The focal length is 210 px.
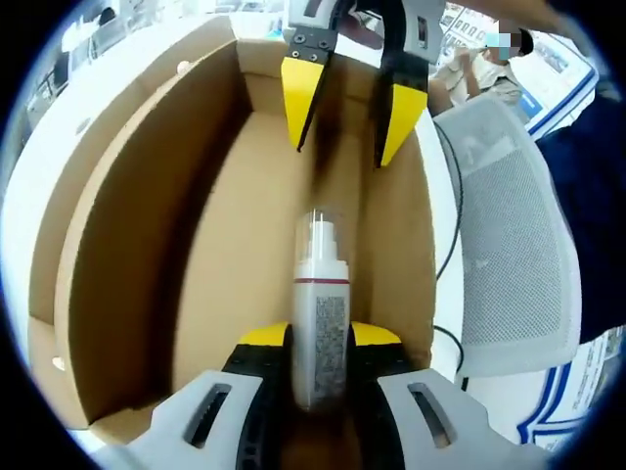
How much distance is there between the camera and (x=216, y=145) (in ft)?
0.53

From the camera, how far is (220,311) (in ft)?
0.40

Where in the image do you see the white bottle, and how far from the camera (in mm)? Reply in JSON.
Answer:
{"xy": [321, 294], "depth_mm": 104}

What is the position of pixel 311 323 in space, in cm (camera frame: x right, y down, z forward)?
(-0.5, 4.6, 9.8)

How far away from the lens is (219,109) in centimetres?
14.1

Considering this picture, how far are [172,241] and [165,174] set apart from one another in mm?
49

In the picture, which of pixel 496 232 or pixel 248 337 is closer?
pixel 248 337

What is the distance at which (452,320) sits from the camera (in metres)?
0.18

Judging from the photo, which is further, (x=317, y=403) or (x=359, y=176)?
(x=359, y=176)

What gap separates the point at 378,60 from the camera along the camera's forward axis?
36.8 cm

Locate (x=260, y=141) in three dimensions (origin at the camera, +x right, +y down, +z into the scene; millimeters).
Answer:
(-57, -88, 179)

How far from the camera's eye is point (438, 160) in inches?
10.33

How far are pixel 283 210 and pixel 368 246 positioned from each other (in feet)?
0.23

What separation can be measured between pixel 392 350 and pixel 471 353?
0.721 feet

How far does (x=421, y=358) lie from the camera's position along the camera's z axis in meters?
0.07

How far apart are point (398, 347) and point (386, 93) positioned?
0.407 ft

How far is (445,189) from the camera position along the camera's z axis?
0.24 m

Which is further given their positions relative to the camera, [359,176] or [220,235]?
[359,176]
